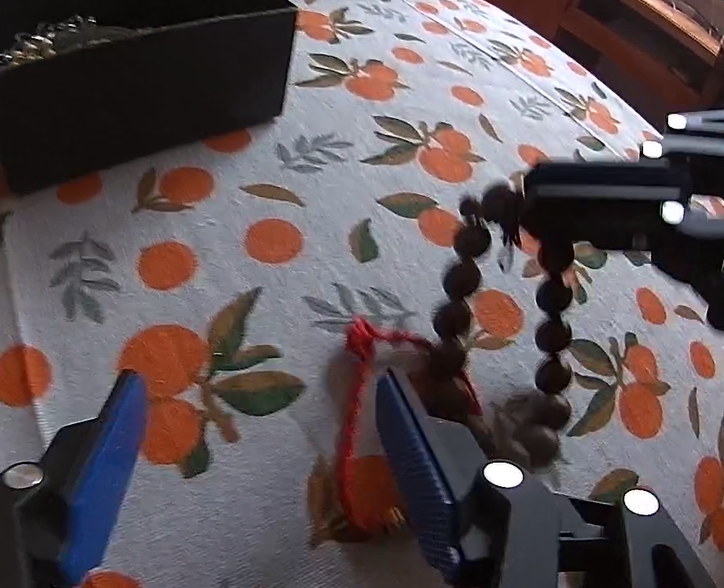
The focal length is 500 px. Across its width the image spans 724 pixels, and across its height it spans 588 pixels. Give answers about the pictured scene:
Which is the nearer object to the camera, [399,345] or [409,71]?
[399,345]

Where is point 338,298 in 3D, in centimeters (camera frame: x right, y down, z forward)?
(-0.8, 0.1, 16.9)

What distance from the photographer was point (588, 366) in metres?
0.18

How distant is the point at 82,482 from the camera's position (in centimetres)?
6.7

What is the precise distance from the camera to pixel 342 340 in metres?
0.16

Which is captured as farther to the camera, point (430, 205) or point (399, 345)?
point (430, 205)

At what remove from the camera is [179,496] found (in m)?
0.12

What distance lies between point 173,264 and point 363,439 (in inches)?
3.35

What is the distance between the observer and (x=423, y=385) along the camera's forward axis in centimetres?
15.7

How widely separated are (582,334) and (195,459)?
15.2 cm

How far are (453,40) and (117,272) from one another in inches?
11.43

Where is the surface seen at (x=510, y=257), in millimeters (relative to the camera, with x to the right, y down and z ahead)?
(63, -14, 202)

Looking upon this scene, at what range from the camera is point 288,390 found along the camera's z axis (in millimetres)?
145

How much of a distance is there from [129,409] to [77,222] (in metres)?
0.10

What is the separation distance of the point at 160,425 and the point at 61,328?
0.05 metres

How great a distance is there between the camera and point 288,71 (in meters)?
0.20

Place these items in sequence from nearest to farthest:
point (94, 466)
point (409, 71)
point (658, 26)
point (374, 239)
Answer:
1. point (94, 466)
2. point (374, 239)
3. point (409, 71)
4. point (658, 26)

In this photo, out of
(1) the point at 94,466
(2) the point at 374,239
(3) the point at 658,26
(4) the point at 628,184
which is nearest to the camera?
(1) the point at 94,466

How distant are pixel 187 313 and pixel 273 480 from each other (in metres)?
0.06

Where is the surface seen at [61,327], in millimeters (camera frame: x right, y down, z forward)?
(-92, 12, 134)

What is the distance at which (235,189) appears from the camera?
7.32 inches

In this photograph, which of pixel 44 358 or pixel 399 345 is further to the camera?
pixel 399 345

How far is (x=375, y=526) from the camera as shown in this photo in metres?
0.13
